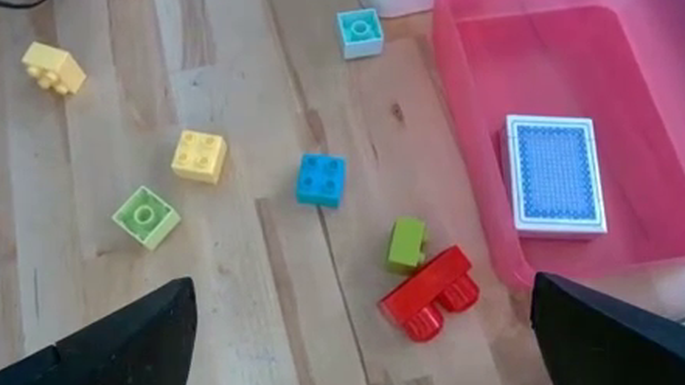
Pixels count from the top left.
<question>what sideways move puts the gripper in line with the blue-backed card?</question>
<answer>right by 152 mm</answer>
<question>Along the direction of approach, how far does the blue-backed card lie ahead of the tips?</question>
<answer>259 mm</answer>
